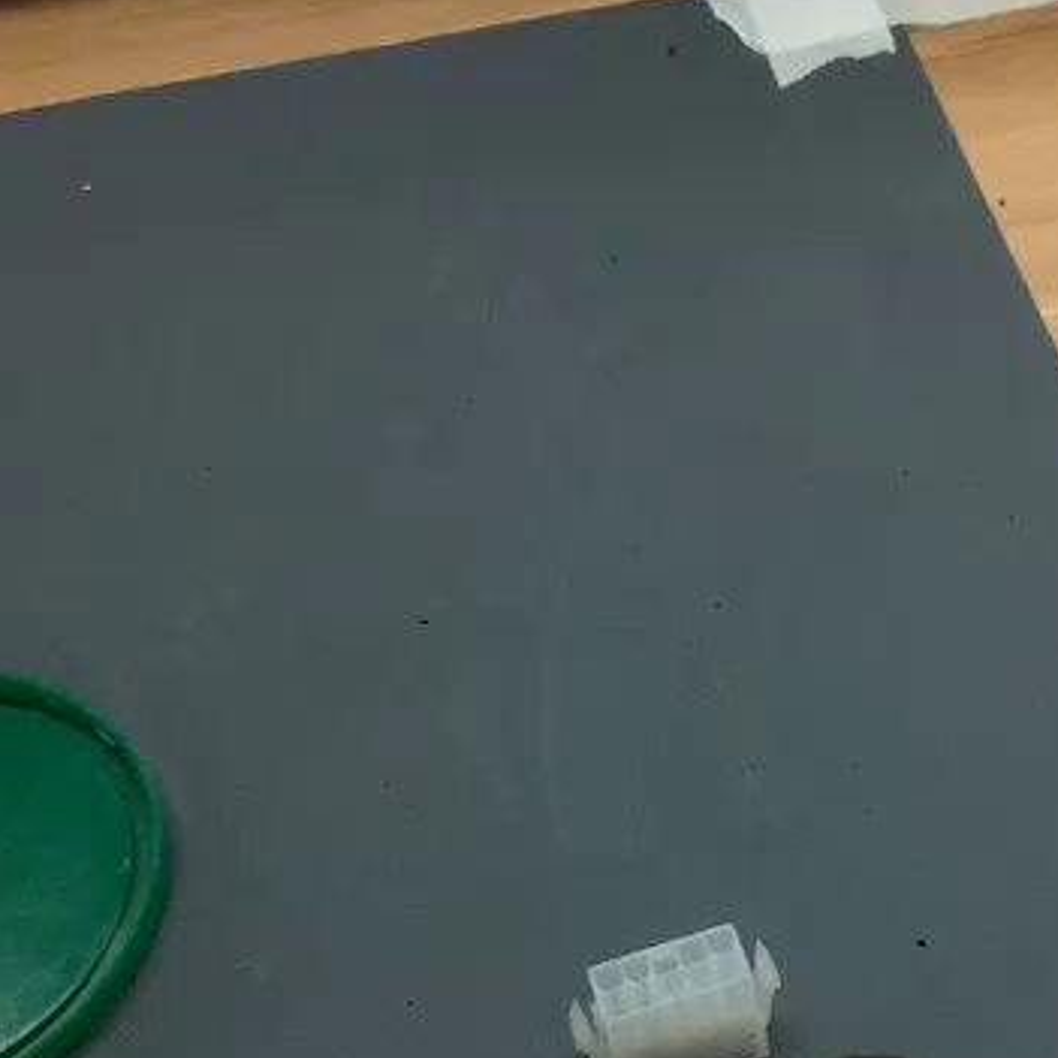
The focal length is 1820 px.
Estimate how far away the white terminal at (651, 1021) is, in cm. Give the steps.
Physical span: about 3.1 cm
Edges: (576, 1046), (779, 979)
Apparent span = sqrt((779 - 576)^2 + (1046 - 979)^2) = 214 px
Depth = focal length * physical span / apparent span = 1820 * 3.1 / 214 = 26.4 cm
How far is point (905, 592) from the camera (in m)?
0.33
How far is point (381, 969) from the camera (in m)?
0.29
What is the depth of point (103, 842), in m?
0.30
